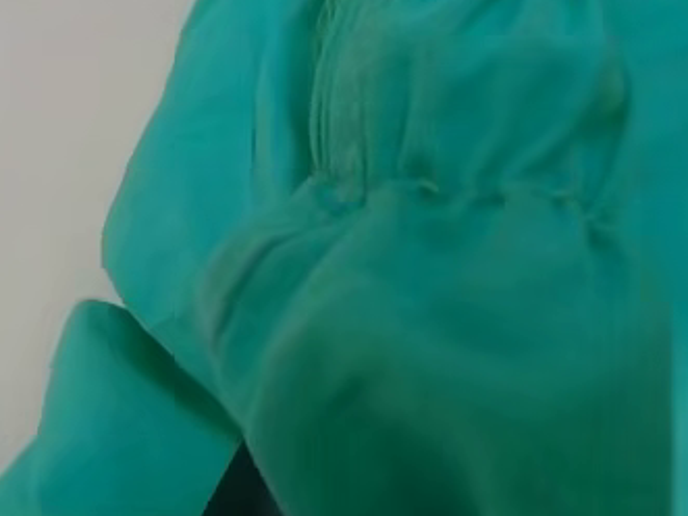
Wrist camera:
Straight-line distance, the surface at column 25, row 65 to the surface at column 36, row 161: 5 cm.
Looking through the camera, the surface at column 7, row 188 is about 29 cm away.
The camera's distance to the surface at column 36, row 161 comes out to 29 cm.
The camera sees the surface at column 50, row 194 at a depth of 28 cm.
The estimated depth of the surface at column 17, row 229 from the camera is 28 cm.
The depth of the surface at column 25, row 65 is 32 cm.
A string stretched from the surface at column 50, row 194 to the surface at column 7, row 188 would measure 2 cm.
